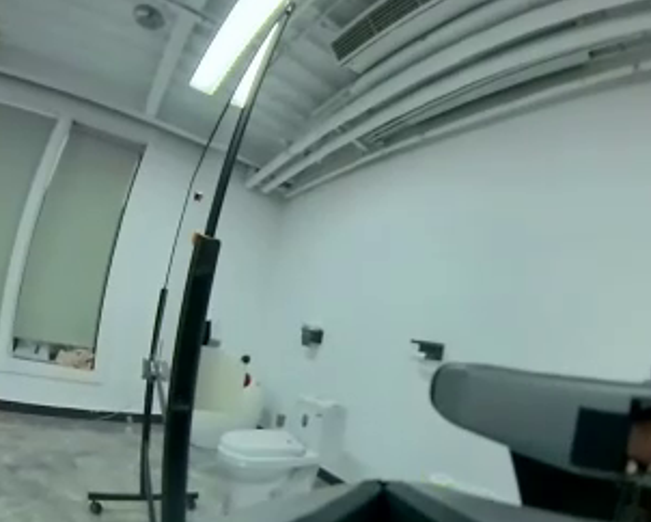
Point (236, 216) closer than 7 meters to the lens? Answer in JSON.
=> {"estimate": true}
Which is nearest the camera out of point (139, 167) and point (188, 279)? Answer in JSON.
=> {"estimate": "point (188, 279)"}
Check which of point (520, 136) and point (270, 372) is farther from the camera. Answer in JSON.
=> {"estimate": "point (270, 372)"}
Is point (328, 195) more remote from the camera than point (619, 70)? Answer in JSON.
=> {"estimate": true}
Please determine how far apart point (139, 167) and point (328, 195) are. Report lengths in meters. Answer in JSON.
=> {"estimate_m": 1.7}
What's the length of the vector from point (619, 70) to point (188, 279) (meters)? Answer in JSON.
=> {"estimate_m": 1.9}
